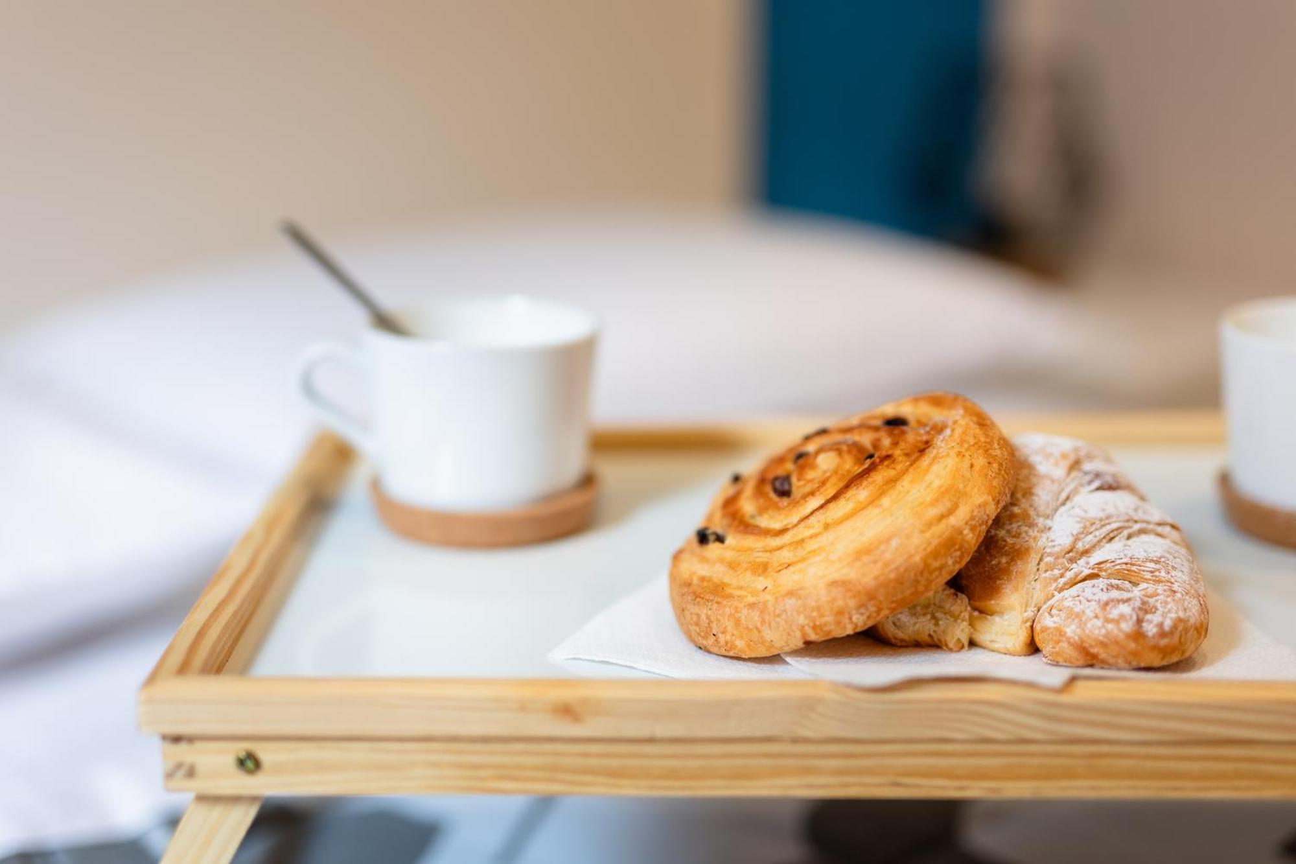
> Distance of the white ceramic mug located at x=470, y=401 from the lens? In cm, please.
Roughly 70.9 cm.
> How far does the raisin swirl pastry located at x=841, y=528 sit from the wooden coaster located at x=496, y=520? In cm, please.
Roughly 16.3 cm.
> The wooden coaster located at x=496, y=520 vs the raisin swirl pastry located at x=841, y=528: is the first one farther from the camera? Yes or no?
Yes.
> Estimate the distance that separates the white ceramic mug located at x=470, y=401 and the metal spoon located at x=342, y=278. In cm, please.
Roughly 8.6 cm.
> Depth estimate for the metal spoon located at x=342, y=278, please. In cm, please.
Roughly 75.5 cm.
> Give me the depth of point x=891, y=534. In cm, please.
Roughly 59.2 cm.
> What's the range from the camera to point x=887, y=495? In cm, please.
Roughly 60.8 cm.
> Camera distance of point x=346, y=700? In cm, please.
Roughly 57.9 cm.
